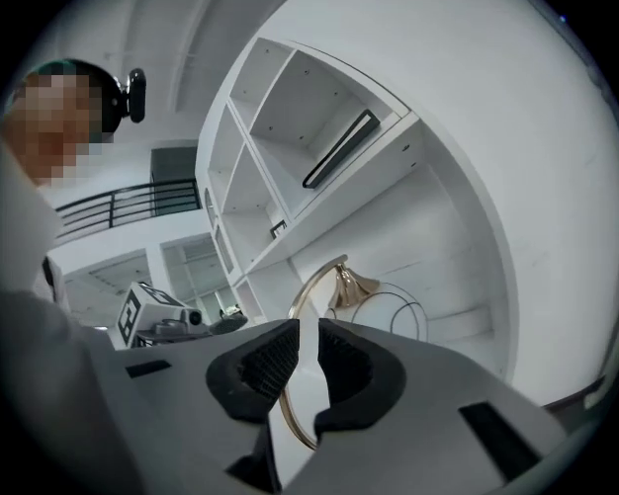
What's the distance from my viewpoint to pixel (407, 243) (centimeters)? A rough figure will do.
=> I'd estimate 39 centimeters.
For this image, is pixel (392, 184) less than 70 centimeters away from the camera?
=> yes
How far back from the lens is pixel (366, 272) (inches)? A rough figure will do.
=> 20 inches.
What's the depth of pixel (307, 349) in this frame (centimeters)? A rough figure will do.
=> I'd say 64 centimeters.
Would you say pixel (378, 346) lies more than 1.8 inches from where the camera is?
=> yes
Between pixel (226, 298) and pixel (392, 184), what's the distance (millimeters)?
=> Looks like 4606 millimeters.
